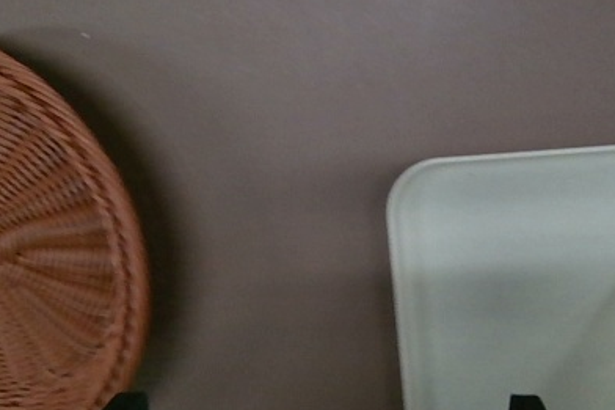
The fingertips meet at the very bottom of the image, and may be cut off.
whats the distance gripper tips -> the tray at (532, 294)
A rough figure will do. About 0.25 m.
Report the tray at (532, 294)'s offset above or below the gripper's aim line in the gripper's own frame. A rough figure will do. Down: 0.04 m.
